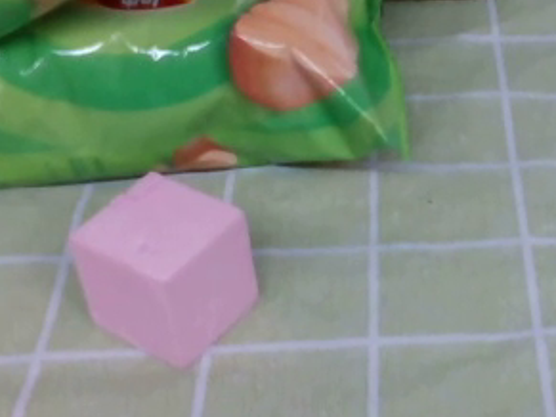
Jaw opening for the pink cube at (165,266) in metres? Reply in plain English. Answer: 0.053m or so.
Quick one: depth of the pink cube at (165,266) in metres? Reply in plain English. Answer: Close to 0.308m.
